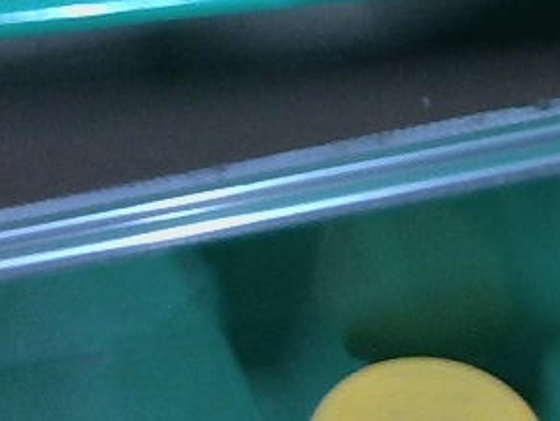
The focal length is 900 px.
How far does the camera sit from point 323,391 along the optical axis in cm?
16.4

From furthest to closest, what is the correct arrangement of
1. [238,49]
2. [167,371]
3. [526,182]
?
1. [238,49]
2. [167,371]
3. [526,182]

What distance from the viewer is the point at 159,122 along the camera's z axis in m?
0.218

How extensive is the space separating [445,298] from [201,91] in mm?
88

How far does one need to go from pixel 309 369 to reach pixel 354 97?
7.4cm

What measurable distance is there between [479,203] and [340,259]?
25mm

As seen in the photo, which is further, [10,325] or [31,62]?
[31,62]

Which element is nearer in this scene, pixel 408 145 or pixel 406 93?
pixel 408 145

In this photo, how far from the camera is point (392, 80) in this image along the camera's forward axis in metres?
0.206

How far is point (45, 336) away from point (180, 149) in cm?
7.1

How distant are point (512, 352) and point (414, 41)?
79 mm

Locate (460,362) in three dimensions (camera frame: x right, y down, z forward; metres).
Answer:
(0.032, 0.027, 0.157)

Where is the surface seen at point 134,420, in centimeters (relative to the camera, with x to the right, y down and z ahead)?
(-2.6, 3.7, 16.8)

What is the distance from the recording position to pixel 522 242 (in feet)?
0.477

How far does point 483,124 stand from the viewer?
0.520 ft

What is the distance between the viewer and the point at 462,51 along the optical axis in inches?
7.93

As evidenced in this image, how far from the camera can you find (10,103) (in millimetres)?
219

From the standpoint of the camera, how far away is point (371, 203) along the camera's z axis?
145 mm

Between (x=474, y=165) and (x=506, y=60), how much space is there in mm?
65

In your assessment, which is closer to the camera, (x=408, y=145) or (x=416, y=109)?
(x=408, y=145)

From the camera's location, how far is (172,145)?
220 millimetres

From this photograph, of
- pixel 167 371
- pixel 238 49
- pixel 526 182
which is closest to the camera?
pixel 526 182

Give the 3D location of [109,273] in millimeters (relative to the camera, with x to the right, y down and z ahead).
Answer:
(-28, 10, 155)
